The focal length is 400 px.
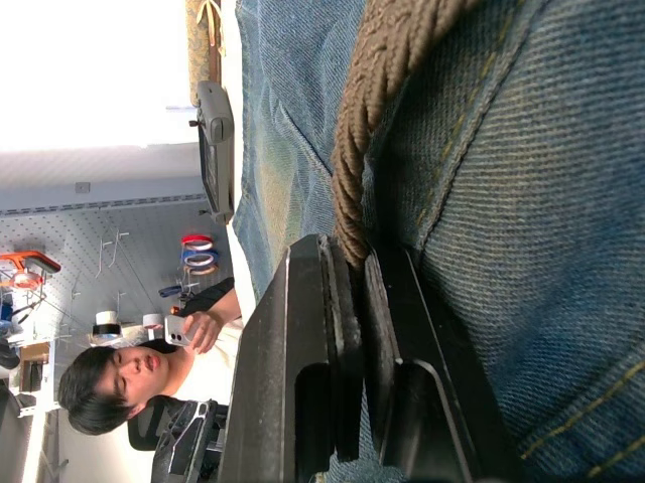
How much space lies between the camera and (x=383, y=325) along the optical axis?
62 mm

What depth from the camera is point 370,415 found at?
6.5cm

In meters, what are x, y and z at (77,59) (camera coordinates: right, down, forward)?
(-0.425, -0.309, 0.680)

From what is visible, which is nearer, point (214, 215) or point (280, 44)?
point (280, 44)

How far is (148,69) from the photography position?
72.7 cm

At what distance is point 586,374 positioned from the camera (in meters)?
0.066

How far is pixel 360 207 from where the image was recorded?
0.259 ft

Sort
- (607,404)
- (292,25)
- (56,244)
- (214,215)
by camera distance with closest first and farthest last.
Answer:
(607,404) < (292,25) < (214,215) < (56,244)

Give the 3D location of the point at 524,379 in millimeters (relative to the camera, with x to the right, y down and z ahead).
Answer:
(39, 27, 74)

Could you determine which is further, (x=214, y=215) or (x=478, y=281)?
(x=214, y=215)

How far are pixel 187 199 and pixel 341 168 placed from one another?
88.6cm

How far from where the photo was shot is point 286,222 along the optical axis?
0.191 metres

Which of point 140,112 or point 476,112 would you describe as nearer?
point 476,112

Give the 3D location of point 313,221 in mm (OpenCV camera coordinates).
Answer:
(-2, -5, 143)

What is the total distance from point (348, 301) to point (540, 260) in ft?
0.107

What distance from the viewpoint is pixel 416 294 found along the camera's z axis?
0.069 meters

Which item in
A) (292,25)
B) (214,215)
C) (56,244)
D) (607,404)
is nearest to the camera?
(607,404)

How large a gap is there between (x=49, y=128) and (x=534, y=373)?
3.139 ft

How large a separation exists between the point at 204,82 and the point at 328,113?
0.465 meters

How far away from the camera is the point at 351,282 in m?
0.079

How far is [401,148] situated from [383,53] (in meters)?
0.020

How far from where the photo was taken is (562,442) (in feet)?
0.226

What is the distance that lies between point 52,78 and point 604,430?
2.868ft
